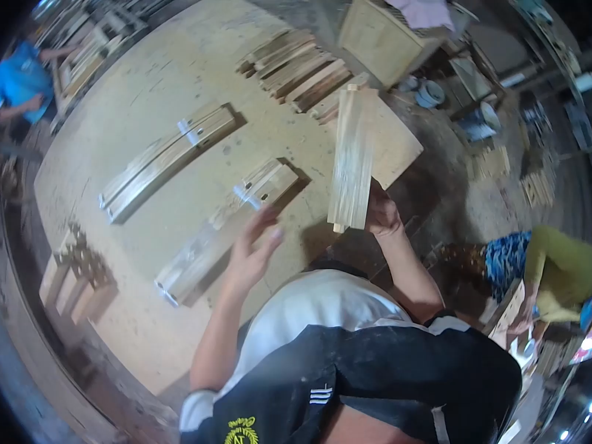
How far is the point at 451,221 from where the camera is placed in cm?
144.1

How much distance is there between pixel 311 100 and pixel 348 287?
505mm

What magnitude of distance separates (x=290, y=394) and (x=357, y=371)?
0.076m

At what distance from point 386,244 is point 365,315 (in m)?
0.178

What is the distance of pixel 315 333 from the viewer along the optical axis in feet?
0.885

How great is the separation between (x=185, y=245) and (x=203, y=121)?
1.015 ft

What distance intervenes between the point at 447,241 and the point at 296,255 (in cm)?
142.9

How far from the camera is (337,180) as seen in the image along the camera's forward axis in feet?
1.103

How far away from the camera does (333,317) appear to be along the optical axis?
0.286 metres

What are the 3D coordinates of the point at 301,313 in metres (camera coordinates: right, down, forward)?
(0.007, 0.132, 0.313)

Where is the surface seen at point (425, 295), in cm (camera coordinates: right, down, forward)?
(25.1, 14.4, 37.6)

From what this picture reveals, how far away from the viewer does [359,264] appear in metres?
1.393

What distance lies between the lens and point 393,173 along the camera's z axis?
22.94 inches

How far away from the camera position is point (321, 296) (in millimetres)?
332

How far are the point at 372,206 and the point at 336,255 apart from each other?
1053 mm

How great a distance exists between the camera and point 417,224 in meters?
1.454

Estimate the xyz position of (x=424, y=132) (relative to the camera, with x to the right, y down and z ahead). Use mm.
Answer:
(953, -677, 1415)

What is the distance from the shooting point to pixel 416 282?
390 mm
